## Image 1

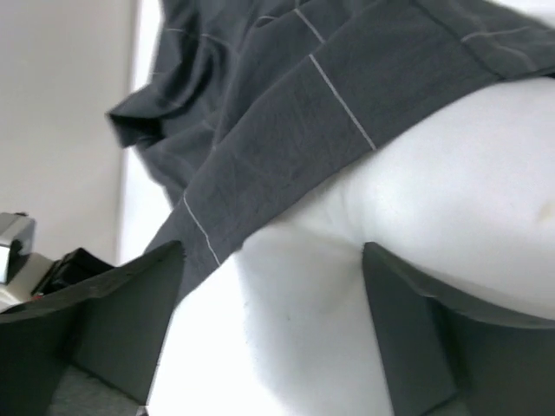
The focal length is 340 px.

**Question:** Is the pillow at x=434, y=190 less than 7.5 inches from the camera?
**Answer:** yes

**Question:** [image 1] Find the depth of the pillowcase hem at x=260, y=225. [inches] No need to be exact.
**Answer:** 6

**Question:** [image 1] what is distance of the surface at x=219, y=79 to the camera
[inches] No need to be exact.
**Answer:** 17

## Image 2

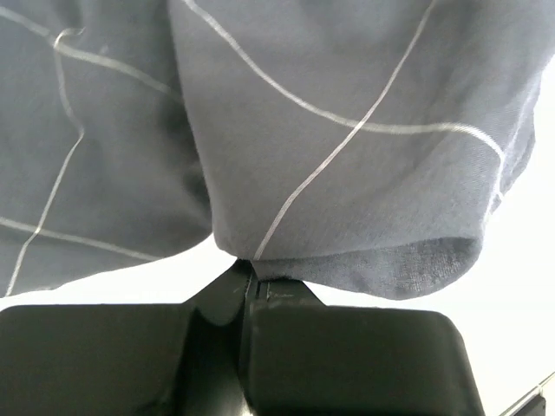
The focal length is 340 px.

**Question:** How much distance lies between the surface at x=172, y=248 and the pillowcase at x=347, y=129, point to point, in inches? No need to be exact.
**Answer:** 4

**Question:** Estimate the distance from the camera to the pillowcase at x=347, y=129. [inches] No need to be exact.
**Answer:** 6

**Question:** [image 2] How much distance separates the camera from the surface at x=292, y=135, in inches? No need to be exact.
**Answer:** 6

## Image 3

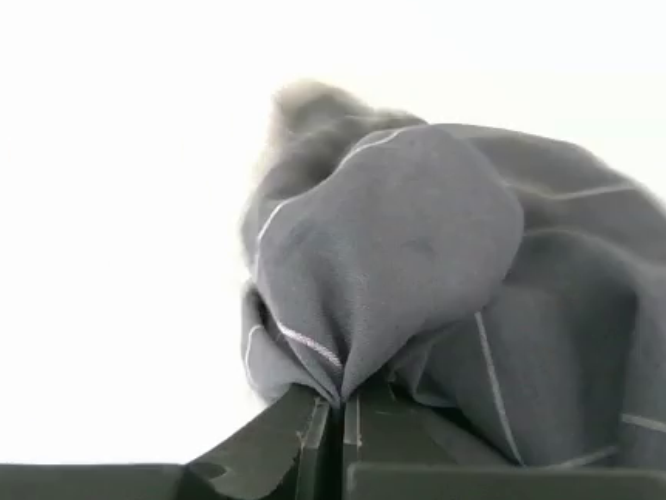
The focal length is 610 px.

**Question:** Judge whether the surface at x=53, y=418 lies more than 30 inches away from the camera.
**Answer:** no

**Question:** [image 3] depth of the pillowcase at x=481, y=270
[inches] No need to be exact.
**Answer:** 5

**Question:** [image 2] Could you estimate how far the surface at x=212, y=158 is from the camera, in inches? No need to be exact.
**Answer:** 6

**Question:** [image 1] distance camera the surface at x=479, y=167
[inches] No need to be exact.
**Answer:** 5

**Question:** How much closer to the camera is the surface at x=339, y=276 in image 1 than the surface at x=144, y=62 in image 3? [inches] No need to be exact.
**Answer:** 13

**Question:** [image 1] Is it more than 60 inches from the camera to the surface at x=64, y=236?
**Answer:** no

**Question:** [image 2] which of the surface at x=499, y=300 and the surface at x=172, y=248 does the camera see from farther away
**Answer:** surface at x=499, y=300

